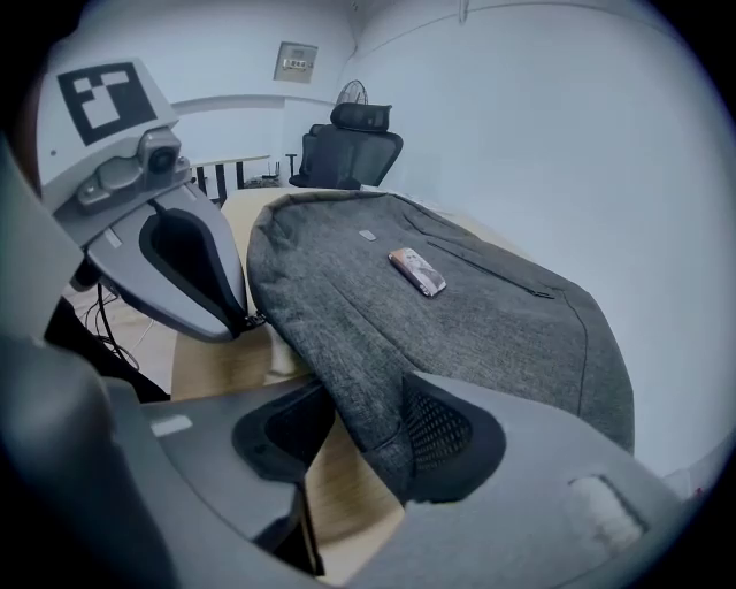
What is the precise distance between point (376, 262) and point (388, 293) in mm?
37

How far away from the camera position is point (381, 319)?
5.09 inches

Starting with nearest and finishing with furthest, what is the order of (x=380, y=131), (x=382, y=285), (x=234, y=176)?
(x=382, y=285) < (x=380, y=131) < (x=234, y=176)

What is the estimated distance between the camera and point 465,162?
0.707 m

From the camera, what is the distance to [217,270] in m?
0.096

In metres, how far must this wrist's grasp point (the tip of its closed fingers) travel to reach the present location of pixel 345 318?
0.038

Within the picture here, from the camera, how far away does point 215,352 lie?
110mm

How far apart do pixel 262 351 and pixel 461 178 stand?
106.3cm

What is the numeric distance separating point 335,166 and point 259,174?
5.700ft

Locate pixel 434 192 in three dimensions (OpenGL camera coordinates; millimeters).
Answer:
(400, 583, -930)

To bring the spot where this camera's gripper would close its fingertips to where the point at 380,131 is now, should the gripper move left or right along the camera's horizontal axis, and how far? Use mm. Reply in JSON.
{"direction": "right", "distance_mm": 66}

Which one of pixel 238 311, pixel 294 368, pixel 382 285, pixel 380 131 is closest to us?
pixel 238 311

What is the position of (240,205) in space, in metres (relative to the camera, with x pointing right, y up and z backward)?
(-0.274, 0.182, -0.304)

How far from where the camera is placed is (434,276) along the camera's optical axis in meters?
0.163

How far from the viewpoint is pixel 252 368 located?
110 mm

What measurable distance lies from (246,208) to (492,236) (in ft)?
2.564

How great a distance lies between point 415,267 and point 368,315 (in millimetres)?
72

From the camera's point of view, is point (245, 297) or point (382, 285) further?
point (382, 285)

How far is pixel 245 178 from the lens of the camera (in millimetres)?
1710

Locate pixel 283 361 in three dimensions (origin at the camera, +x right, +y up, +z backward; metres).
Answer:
(-0.066, -0.056, -0.122)

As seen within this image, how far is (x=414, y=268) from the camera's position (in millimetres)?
164

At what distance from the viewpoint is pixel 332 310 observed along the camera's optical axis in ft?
0.414

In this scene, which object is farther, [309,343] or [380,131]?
[380,131]

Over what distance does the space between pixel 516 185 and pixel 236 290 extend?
0.951 m

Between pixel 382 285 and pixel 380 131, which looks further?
pixel 380 131

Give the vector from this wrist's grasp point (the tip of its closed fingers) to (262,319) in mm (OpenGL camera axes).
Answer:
(-72, 30, -12)
